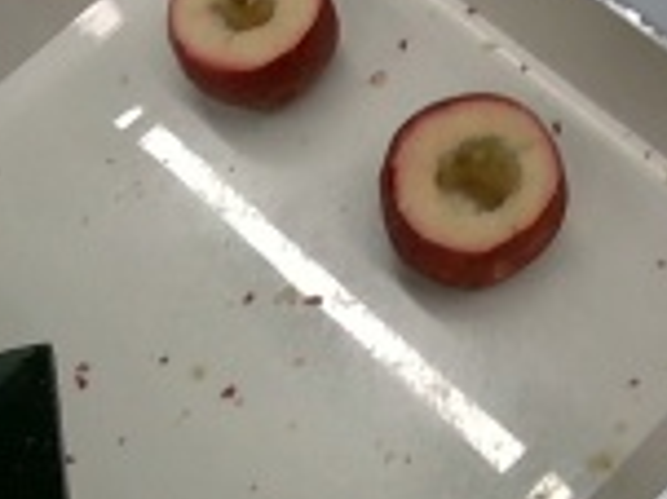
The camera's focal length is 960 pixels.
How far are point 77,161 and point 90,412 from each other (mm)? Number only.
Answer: 49
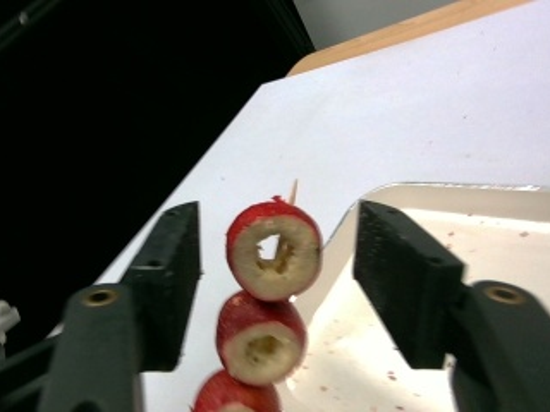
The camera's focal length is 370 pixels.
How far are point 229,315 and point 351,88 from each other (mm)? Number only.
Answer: 346
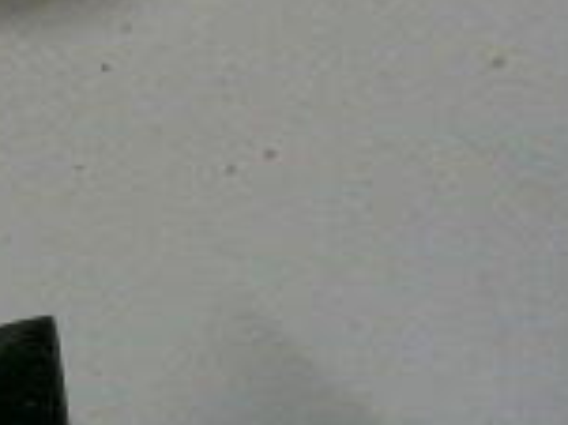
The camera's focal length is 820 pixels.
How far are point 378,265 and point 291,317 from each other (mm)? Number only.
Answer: 16
